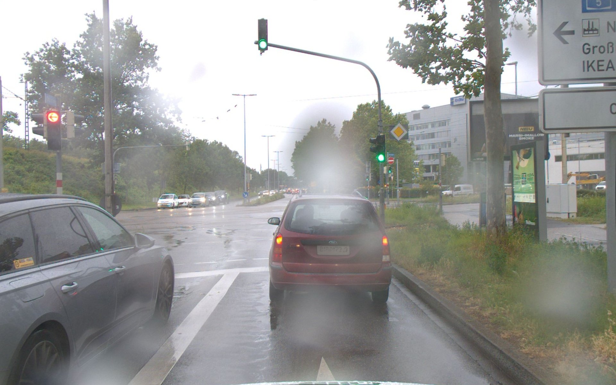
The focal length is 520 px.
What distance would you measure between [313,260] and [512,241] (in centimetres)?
500

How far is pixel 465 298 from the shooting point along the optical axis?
266 inches

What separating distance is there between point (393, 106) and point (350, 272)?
410 inches

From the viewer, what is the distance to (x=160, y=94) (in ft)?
206

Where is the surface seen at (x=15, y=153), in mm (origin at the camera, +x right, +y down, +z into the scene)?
(-32658, -3761, 56933)

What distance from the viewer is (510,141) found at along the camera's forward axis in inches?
252

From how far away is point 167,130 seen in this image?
67495 mm

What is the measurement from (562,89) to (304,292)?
153 inches

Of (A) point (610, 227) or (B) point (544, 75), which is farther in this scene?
(A) point (610, 227)

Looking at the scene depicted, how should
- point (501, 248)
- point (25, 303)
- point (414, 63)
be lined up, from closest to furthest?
1. point (25, 303)
2. point (501, 248)
3. point (414, 63)

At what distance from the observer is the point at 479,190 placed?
655 cm

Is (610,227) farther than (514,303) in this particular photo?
Yes

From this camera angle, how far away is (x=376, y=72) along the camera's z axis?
52.9ft

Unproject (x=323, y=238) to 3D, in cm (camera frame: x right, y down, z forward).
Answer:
(13, 58, 643)

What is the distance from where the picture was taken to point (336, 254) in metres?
6.45

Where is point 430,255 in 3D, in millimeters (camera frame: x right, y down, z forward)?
(2046, 1108, 9051)

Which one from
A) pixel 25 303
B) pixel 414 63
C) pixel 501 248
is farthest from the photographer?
pixel 414 63

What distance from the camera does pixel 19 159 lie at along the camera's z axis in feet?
184

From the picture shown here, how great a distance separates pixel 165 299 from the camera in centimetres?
596

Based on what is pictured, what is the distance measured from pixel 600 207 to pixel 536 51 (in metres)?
17.9

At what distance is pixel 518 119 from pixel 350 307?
9.94ft

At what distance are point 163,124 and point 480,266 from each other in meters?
63.3
